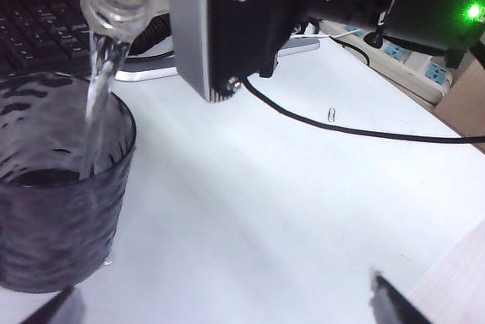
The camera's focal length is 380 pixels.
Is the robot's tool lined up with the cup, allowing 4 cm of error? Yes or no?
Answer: No
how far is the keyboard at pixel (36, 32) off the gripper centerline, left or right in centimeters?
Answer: 18.5 cm left
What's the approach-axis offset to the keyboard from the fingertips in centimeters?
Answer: Around 26.4 cm
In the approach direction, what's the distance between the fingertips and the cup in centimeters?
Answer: Around 6.6 cm
